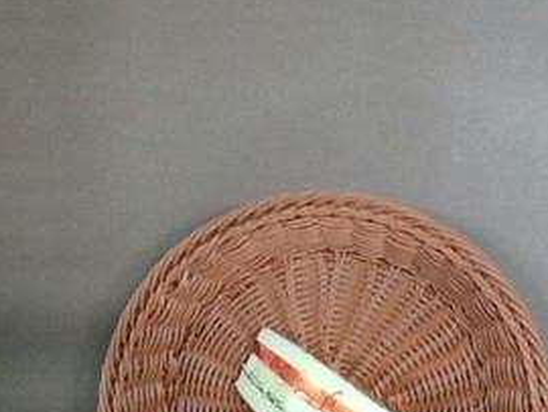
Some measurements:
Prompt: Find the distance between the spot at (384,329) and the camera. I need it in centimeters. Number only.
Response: 53.3

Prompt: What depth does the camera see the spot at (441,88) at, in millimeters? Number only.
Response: 541

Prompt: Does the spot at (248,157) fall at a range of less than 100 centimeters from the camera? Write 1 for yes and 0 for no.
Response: 1

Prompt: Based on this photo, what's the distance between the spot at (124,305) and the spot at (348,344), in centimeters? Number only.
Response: 16.1

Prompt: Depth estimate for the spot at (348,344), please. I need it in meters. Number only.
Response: 0.535

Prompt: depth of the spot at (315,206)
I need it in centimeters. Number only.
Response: 49.8

